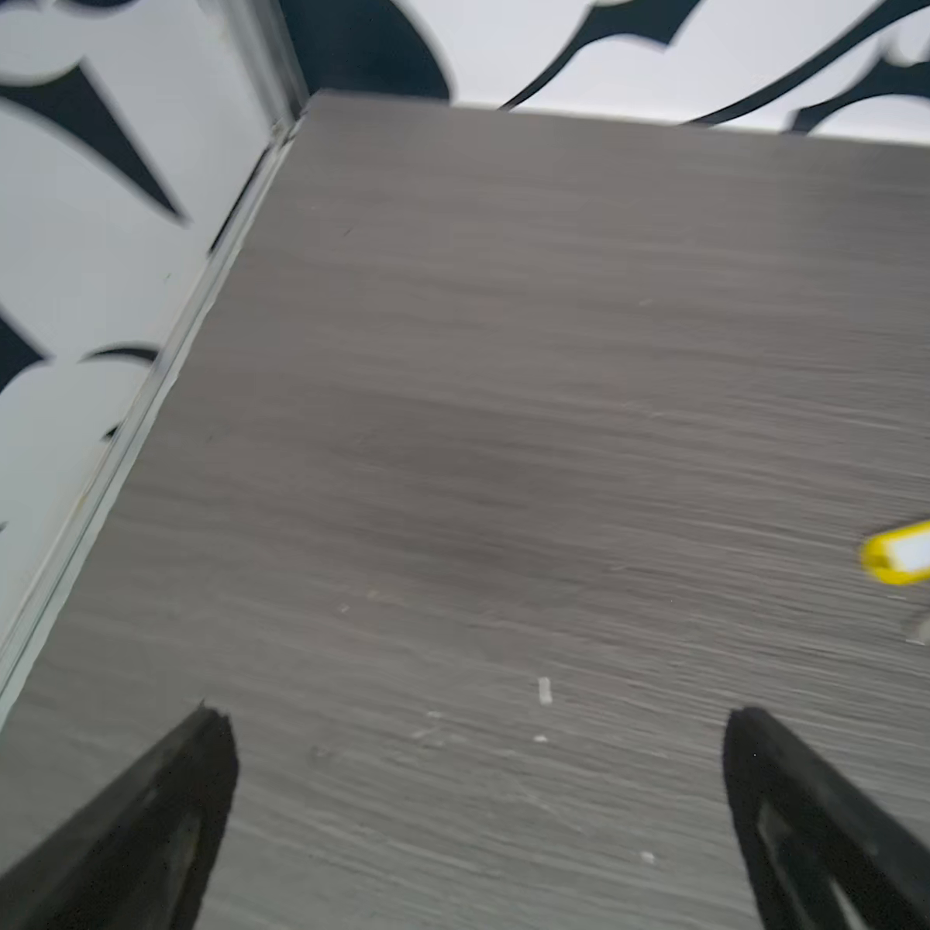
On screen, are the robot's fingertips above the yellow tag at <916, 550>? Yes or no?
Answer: No.
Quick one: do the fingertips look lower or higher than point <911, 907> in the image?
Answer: The fingertips are higher in the image.
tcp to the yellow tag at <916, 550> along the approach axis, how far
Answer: 13.3 centimetres more.
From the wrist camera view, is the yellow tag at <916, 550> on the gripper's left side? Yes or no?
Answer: No
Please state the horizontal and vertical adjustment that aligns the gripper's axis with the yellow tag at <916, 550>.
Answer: You'd move 21.1 centimetres to the right and 6.4 centimetres down.
